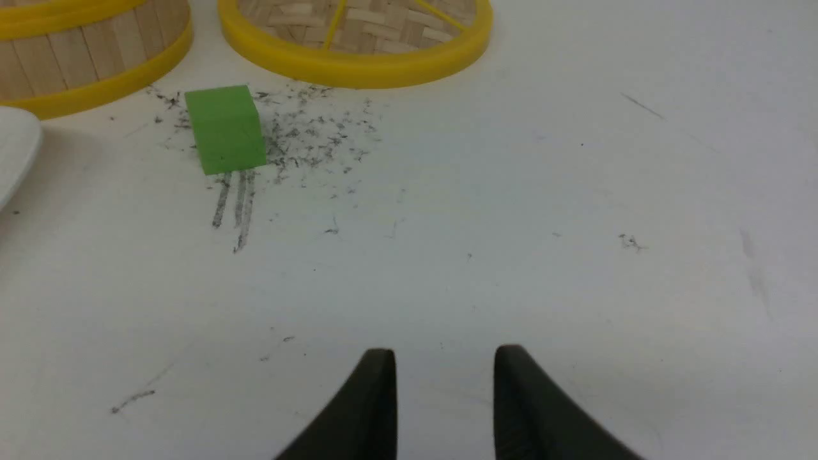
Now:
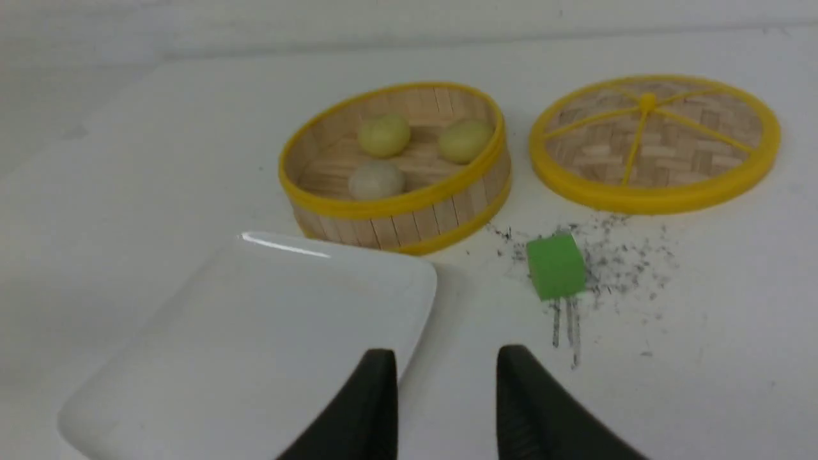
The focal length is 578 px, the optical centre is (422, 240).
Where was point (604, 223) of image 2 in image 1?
[301, 94]
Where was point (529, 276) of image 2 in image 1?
[194, 146]
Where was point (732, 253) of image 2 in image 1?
[437, 129]
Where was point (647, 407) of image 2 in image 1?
[324, 291]
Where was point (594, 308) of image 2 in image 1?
[275, 182]
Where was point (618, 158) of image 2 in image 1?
[321, 19]
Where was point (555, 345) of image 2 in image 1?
[215, 225]
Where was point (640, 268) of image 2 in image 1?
[336, 141]
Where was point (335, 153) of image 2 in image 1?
out of view
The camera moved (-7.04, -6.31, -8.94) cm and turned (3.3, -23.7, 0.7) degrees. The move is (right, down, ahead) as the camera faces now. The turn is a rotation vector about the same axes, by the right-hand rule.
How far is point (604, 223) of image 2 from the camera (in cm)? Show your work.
Match in image 1: (301, 94)
Lens distortion: small
Corrected for the turn = (301, 94) rotated by (-3.3, 23.7, -0.7) degrees = (542, 129)
Disparity in y = 129 − 223 = -94 px
Pixels from centre = 129 − 240 = -111 px
Depth = (focal length × move down − pixels from centre × move ahead) / disparity = (578 × (-6.31) − (-111) × (-8.94)) / (-94) = (-3647.18 − 992.34) / (-94) = -4639.52 / (-94) = 49.4 cm
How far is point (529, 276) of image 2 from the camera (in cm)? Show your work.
Match in image 1: (194, 146)
Lens distortion: small
Corrected for the turn = (194, 146) rotated by (-3.3, 23.7, -0.7) degrees = (444, 187)
Disparity in y = 187 − 276 = -89 px
Pixels from centre = 187 − 240 = -53 px
Depth = (focal length × move down − pixels from centre × move ahead) / disparity = (578 × (-6.31) − (-53) × (-8.94)) / (-89) = (-3647.18 − 473.82) / (-89) = -4121 / (-89) = 46.3 cm
